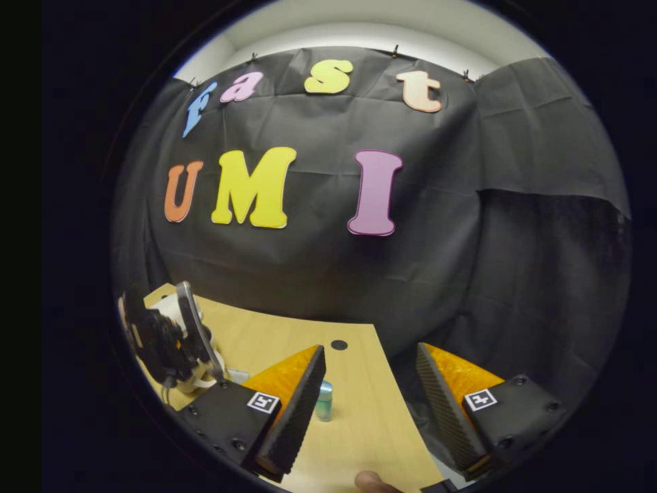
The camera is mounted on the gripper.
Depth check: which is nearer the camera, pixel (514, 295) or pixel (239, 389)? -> Pixel (239, 389)
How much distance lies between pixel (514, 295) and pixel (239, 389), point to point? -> 89.2 centimeters
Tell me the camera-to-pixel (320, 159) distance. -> 76.7 centimeters
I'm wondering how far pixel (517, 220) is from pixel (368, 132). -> 68.3 centimeters
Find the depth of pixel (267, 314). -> 83.8 centimeters
